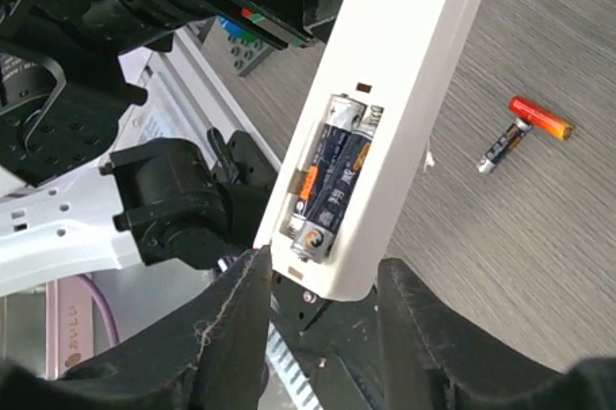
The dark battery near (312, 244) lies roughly 21 millimetres from the fingertips.
